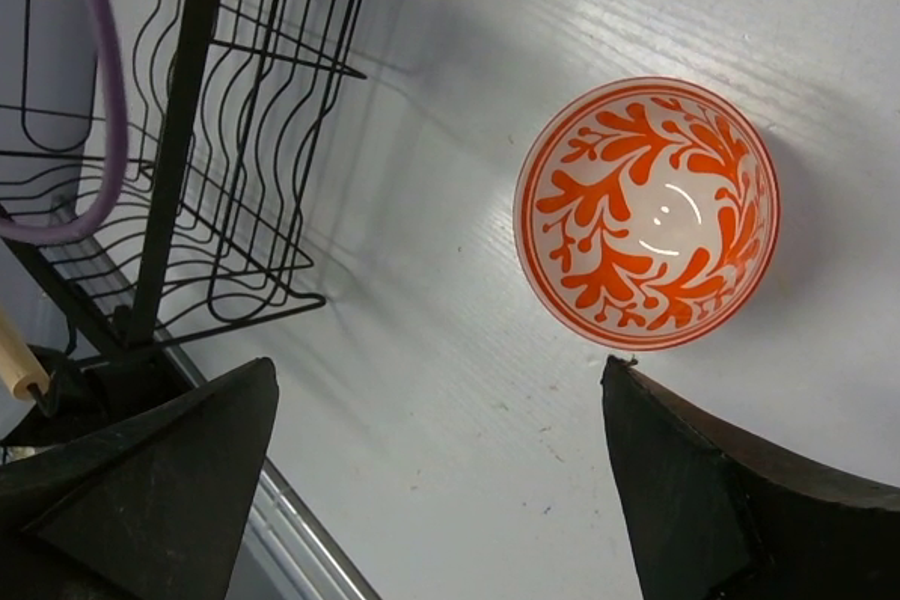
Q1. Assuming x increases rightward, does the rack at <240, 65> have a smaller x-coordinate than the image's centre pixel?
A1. Yes

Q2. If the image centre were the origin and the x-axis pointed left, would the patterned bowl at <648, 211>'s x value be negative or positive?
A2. Negative

